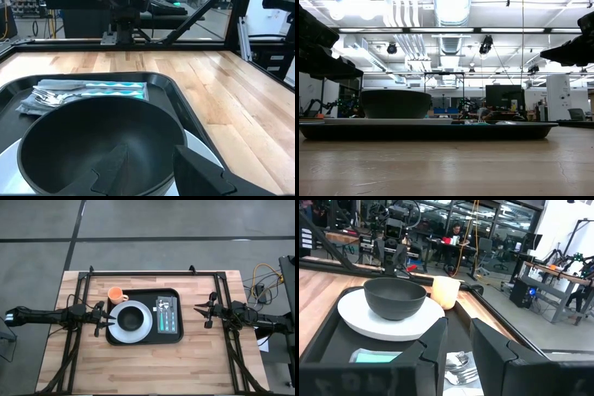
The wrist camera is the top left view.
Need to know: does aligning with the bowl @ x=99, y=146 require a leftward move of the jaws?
yes
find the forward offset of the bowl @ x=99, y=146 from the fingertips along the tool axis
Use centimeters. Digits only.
13.6
